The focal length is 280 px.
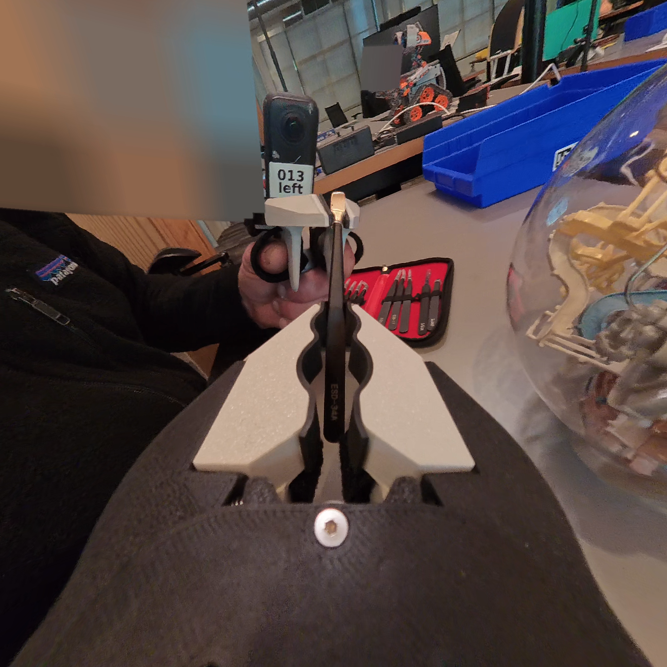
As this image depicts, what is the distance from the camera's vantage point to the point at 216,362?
372 millimetres

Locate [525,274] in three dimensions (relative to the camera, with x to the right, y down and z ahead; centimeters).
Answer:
(9.8, -3.1, 14.5)

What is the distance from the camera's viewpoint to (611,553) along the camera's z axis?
0.14 m

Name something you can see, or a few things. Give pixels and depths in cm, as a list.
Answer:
- tweezers [334,360]: 12.3 cm
- blue bin [509,152]: 41.7 cm

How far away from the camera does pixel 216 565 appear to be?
4.5cm

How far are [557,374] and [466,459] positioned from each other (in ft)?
0.32

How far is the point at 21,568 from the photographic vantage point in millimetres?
140

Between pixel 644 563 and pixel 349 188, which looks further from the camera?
pixel 349 188

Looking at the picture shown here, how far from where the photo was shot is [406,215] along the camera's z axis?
564mm

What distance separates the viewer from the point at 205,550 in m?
0.05

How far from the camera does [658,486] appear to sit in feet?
0.35

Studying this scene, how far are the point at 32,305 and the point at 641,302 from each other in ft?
1.14

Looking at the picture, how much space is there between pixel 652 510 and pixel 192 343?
1.514 feet

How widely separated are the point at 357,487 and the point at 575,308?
171 millimetres

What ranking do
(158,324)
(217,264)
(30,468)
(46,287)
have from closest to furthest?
(30,468) → (46,287) → (158,324) → (217,264)

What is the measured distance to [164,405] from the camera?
9.91 inches

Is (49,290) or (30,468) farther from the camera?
(49,290)

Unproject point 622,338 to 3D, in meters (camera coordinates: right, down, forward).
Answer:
(0.102, 0.002, 0.100)
